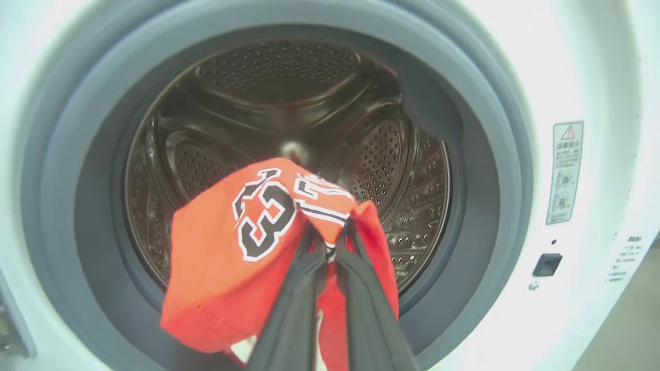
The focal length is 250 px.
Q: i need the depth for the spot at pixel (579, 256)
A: 179 millimeters
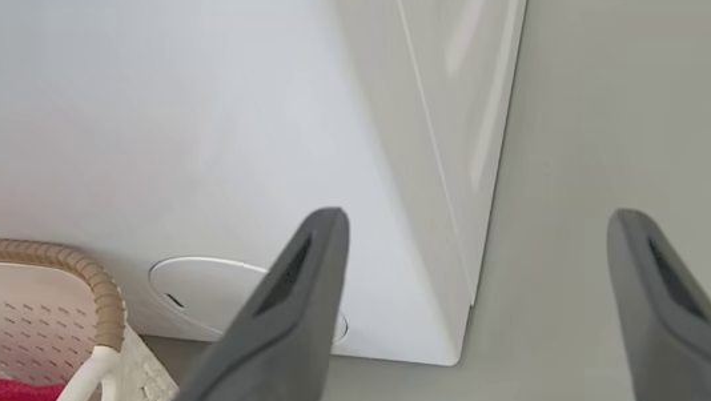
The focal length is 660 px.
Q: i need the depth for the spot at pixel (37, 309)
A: 410 millimeters
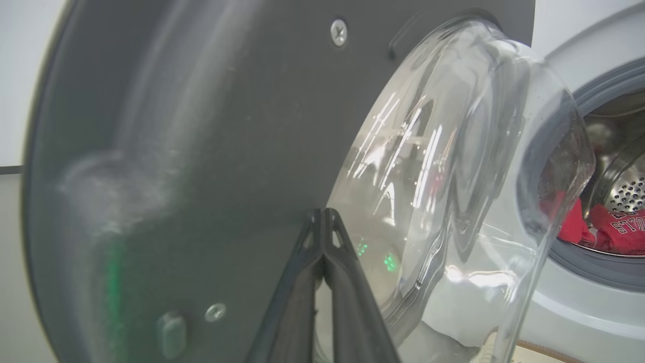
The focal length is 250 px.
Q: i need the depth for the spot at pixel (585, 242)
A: 394 millimeters
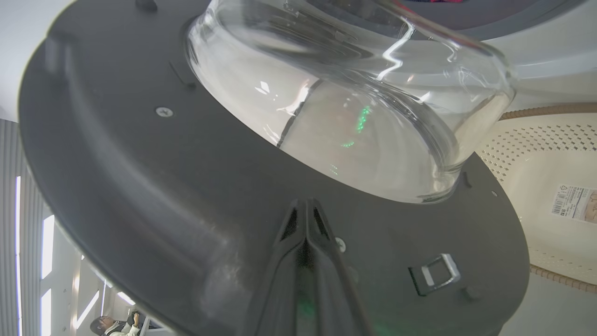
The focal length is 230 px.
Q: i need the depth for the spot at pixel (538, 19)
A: 217 millimeters
